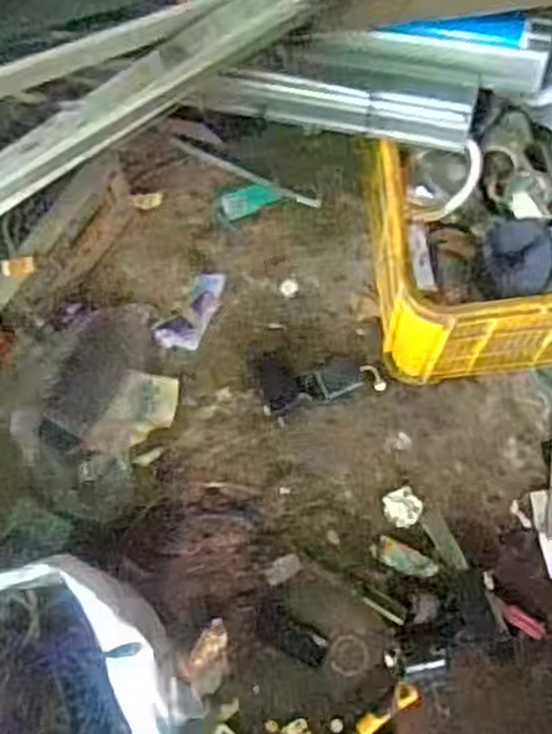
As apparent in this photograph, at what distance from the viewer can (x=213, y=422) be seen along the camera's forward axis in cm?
133.2

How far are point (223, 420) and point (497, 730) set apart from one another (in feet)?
2.01

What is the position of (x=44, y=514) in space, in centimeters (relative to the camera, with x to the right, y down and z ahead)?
(-34.2, 21.9, 122.7)

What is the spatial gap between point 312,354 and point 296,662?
1.565 feet

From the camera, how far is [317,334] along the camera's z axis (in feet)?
4.47

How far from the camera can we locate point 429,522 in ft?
4.16

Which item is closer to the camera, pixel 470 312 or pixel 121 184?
pixel 470 312

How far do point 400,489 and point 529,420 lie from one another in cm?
23.9

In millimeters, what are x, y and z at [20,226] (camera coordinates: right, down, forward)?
(-339, -186, 1114)

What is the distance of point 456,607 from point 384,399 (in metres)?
0.33

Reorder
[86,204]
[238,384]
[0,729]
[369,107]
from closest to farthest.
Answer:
[0,729] < [369,107] < [86,204] < [238,384]

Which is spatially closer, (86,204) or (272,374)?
(86,204)

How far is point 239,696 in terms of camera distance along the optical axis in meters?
1.19

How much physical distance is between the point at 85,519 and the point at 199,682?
0.29 m

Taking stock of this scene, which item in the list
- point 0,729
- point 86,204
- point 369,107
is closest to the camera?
point 0,729

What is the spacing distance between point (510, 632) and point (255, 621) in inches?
14.63

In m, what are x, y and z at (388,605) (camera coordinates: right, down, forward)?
(0.166, 0.351, 1.216)

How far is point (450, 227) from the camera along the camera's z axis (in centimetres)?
116.9

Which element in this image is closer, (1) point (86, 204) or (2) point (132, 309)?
(1) point (86, 204)

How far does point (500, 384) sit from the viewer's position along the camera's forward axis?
4.421 feet

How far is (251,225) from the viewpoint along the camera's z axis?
1439mm

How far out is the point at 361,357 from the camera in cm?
134.3

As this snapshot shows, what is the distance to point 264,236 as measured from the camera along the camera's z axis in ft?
4.71
